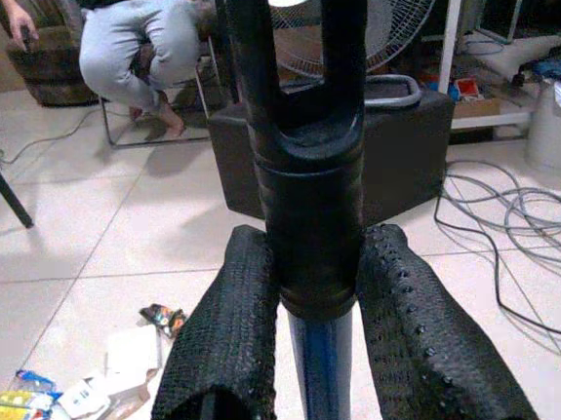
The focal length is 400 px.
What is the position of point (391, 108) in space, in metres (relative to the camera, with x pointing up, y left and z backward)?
(0.235, -0.259, -0.904)

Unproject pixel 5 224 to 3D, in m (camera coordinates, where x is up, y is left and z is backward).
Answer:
(-0.047, 0.873, -1.261)

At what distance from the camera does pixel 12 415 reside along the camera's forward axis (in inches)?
27.94

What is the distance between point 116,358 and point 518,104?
1369 mm

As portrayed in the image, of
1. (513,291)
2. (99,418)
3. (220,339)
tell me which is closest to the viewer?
(220,339)

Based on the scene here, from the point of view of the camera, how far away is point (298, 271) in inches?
3.66

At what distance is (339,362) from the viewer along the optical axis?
0.119 meters

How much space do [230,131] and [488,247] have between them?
693mm

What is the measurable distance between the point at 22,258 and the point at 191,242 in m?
0.484

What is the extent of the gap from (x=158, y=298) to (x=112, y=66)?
837 mm

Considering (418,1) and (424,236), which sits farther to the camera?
(424,236)

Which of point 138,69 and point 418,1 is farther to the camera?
point 138,69

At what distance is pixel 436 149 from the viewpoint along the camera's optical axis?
1.008 metres

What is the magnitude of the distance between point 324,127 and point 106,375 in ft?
2.700

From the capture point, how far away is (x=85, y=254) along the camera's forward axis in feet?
3.574

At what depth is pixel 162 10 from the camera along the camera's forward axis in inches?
51.71

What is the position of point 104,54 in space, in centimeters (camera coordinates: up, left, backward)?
(51.5, 57.8, -130.4)

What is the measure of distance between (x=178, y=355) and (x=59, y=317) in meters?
1.014

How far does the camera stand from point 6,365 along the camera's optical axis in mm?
830

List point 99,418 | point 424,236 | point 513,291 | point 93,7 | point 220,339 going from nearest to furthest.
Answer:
point 220,339 < point 99,418 < point 513,291 < point 424,236 < point 93,7

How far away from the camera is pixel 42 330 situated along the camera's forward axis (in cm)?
89.3

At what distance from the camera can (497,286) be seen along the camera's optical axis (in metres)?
0.841

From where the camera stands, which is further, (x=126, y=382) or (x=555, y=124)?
(x=555, y=124)
